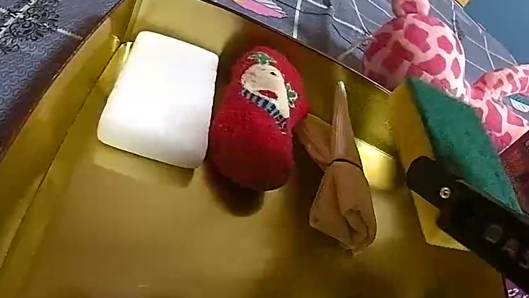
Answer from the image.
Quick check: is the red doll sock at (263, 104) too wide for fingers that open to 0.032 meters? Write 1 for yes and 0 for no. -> 1
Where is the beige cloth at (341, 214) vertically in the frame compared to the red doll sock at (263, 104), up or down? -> down
